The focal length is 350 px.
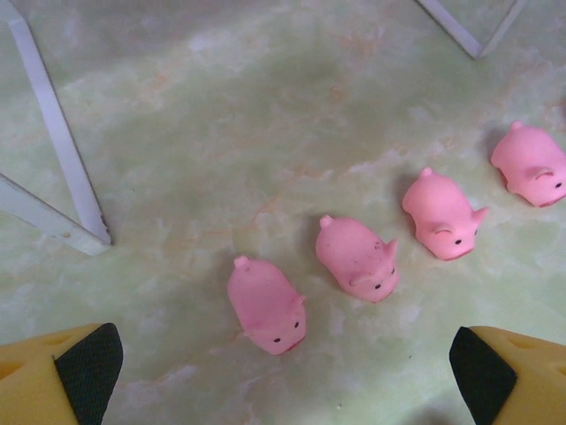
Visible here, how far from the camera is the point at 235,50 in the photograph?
0.250 meters

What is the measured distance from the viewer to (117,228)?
0.199 metres

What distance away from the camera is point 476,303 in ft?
0.605

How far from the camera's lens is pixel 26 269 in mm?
190

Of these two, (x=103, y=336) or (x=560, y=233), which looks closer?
(x=103, y=336)

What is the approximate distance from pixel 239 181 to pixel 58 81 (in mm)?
151

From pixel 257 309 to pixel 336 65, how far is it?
0.586ft

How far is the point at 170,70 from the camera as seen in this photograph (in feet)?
0.797

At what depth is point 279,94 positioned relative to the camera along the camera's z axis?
0.235 meters

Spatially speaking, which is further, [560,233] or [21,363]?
[560,233]

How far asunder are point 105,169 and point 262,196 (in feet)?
0.325

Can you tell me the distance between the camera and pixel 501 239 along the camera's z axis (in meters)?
0.198

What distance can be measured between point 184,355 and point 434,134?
19.8 cm

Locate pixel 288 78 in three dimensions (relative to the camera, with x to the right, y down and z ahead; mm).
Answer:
(4, -93, 240)

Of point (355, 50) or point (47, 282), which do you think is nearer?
point (47, 282)

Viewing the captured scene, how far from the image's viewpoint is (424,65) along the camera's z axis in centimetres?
24.6

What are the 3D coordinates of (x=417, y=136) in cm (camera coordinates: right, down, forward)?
(8.7, -4.9, 22.3)

